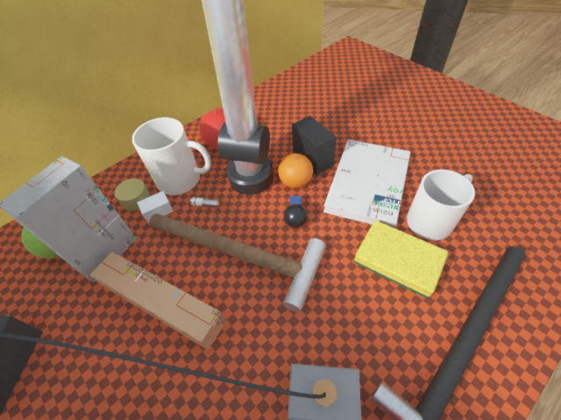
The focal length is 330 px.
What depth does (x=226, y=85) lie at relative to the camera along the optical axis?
1.466ft

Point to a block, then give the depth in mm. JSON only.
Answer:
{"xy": [155, 206], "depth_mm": 560}

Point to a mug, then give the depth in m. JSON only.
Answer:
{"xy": [434, 213], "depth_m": 0.474}

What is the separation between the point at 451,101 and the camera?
72.9 cm

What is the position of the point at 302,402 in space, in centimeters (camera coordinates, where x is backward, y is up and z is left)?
(-36.8, -21.6, -2.5)

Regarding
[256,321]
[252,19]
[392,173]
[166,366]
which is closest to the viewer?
[166,366]

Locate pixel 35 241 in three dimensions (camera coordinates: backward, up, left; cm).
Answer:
(-49.0, -4.7, 36.6)

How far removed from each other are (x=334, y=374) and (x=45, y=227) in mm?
393

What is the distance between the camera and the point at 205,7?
0.381 m

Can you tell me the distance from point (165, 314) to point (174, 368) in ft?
0.425

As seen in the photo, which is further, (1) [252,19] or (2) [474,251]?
(1) [252,19]

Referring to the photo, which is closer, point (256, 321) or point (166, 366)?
point (166, 366)

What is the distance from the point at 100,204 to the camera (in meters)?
0.463

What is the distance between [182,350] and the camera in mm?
440

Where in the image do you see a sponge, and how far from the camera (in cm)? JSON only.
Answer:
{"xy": [401, 258], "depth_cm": 47.6}

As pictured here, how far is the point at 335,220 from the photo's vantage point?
1.813 ft

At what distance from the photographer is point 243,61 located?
42.8 cm

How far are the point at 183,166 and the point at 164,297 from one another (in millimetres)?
231

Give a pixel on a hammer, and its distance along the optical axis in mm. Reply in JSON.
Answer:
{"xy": [253, 256], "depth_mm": 494}

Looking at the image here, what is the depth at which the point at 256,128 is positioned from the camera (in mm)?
518

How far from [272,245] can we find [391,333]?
216 mm
